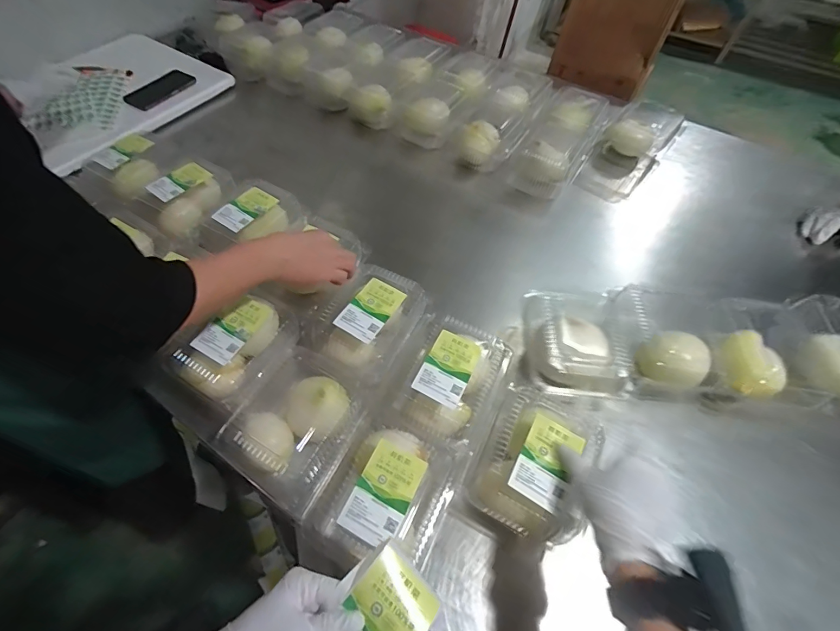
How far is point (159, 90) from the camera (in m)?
1.056
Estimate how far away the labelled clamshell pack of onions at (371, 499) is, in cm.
50.1
